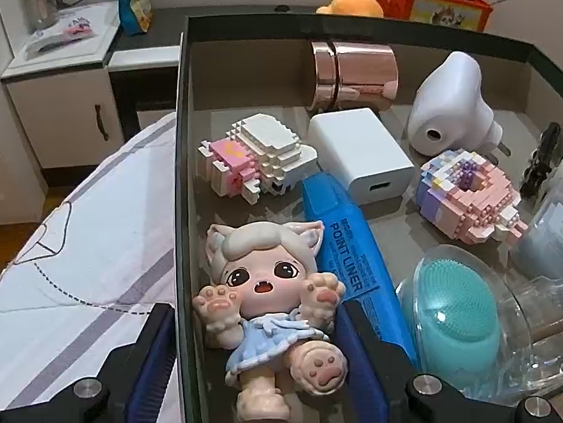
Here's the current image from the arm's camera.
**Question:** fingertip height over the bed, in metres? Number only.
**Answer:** 0.027

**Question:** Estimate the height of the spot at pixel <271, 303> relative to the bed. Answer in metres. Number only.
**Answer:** 0.038

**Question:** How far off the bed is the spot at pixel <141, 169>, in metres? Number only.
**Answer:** 0.000

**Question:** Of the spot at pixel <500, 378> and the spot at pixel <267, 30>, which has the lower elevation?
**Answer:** spot at pixel <500, 378>

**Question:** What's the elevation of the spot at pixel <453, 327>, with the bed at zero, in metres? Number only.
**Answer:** 0.031

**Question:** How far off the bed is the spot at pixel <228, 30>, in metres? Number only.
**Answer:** 0.051

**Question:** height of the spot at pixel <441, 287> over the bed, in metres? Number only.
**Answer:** 0.031

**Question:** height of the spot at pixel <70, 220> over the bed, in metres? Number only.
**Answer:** 0.000

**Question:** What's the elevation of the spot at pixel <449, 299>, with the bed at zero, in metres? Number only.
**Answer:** 0.031

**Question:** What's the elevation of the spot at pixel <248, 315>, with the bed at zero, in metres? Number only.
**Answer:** 0.036

